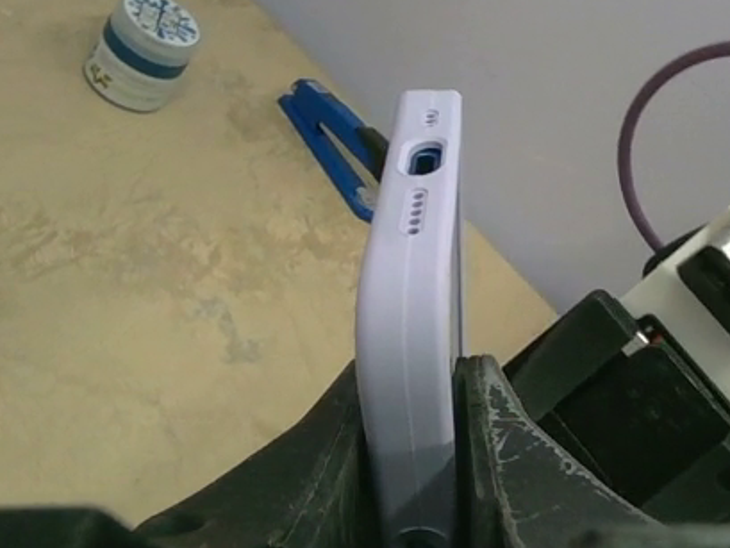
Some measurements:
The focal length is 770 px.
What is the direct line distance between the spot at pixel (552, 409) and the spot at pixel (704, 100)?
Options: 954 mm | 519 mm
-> 519 mm
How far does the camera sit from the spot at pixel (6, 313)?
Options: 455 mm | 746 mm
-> 455 mm
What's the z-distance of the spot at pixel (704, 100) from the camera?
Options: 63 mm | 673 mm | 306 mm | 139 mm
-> 673 mm
